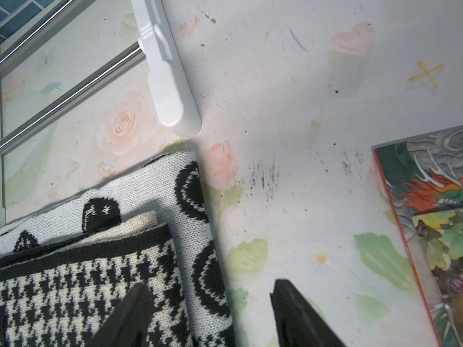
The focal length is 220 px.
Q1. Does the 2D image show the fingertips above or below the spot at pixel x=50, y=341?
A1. above

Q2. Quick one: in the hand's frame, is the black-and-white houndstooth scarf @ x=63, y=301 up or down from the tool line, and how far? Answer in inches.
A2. 5.5 down

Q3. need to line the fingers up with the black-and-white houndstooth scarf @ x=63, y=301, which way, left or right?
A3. left

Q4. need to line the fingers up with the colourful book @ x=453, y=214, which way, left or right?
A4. right

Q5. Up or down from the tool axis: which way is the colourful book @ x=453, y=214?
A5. down

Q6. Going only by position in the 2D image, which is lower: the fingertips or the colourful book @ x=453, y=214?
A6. the fingertips

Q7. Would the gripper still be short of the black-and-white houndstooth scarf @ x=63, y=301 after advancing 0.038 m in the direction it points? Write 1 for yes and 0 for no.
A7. 1

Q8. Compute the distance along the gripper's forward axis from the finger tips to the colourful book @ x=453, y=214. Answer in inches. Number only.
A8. 2.8

